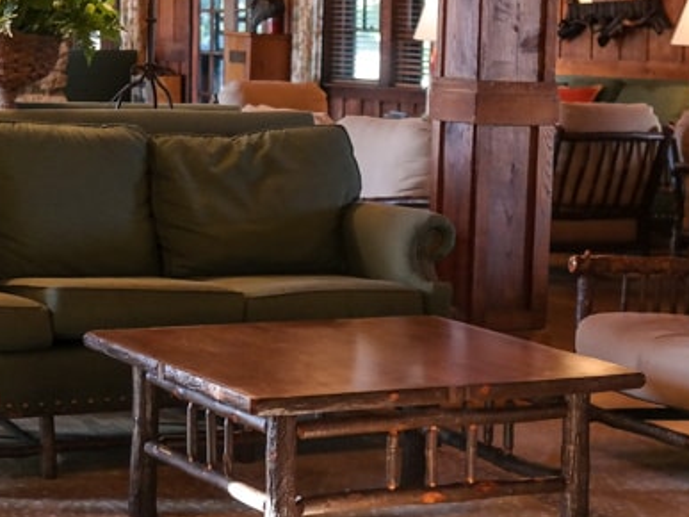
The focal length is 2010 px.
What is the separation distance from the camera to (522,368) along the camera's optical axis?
4.69 metres

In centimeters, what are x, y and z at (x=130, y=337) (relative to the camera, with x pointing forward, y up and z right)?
(500, -20, -53)

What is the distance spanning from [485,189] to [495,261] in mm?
250

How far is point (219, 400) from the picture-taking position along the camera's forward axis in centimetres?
447

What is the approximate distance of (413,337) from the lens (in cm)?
512

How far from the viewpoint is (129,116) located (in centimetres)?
651

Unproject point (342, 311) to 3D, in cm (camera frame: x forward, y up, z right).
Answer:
(583, -15, -1)

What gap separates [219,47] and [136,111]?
985cm

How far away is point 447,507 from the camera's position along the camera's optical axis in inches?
207

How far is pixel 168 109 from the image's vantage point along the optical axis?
6692 millimetres

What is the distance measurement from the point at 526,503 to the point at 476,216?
5.16 ft

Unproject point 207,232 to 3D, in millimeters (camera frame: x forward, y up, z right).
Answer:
(6176, 78, -419)

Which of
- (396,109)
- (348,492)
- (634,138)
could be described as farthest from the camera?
(396,109)

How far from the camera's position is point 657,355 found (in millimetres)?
5427

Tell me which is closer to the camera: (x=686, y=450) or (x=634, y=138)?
(x=686, y=450)

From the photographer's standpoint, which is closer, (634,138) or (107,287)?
(107,287)

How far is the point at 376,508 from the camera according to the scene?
445 cm

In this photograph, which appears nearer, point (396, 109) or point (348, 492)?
point (348, 492)

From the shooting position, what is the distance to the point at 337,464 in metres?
5.72

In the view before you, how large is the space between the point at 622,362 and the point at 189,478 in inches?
48.7

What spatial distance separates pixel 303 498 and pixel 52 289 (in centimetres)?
137

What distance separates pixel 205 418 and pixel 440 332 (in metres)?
0.70

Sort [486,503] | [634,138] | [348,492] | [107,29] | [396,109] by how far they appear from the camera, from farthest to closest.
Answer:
1. [396,109]
2. [634,138]
3. [107,29]
4. [486,503]
5. [348,492]
